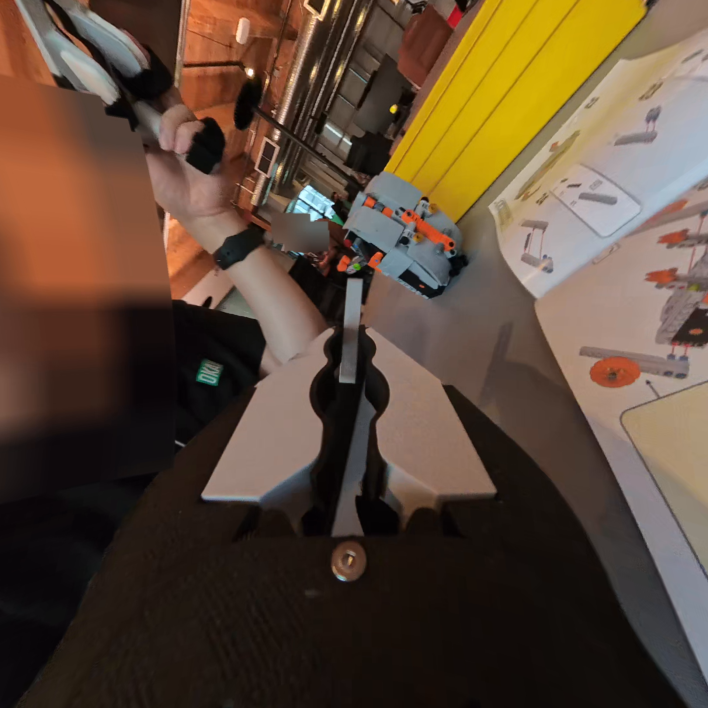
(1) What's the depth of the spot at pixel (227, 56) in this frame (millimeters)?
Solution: ~4467 millimeters
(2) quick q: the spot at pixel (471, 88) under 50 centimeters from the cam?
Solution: yes
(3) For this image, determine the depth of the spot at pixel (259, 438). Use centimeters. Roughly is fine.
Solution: ~8 centimeters
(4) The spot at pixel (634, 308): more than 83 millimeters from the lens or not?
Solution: yes
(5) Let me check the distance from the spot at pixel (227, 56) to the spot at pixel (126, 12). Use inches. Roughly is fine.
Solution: ~125 inches
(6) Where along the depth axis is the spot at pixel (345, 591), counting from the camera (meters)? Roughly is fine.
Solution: ~0.05 meters
